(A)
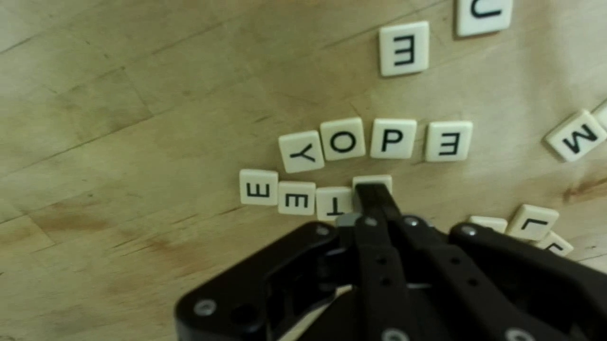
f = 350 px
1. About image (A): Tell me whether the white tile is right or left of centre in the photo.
right
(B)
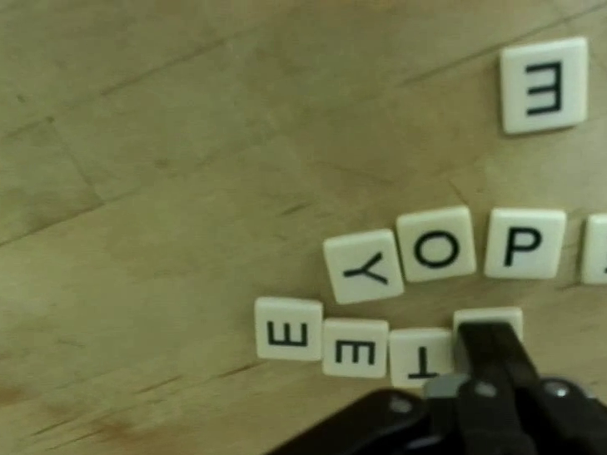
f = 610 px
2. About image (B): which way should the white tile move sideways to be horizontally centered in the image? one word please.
left
